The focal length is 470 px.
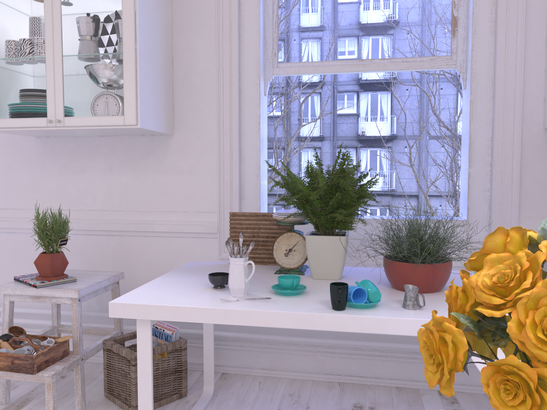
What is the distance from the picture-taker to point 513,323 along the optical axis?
16.1 inches

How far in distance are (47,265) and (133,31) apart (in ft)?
3.61

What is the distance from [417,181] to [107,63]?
2.67 meters

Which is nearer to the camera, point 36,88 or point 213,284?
point 213,284

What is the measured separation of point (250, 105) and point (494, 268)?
2.09 meters

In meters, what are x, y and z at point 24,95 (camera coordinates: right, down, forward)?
(-1.16, -0.51, 2.21)

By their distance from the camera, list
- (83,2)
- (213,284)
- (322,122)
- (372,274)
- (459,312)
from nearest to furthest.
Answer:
(459,312) → (213,284) → (372,274) → (83,2) → (322,122)

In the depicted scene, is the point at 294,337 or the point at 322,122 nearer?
the point at 294,337

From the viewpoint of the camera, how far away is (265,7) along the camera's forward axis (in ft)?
8.21

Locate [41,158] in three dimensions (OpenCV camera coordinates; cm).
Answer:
(-130, -26, 265)

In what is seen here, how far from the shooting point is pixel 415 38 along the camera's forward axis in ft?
7.83

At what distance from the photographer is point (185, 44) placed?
2.46 m

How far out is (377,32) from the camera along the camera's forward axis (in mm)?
2419

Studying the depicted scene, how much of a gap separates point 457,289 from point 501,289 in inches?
2.2

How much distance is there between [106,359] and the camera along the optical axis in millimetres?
2159

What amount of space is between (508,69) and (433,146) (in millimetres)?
3357

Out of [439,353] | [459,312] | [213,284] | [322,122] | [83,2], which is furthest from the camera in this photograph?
[322,122]

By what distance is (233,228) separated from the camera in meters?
2.15

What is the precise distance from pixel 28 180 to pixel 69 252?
0.47 metres

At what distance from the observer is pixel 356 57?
2446 millimetres

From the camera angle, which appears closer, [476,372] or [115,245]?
[476,372]

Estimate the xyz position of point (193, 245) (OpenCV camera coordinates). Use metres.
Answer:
(-0.43, 0.21, 2.52)

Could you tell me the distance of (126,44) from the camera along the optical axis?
2100mm
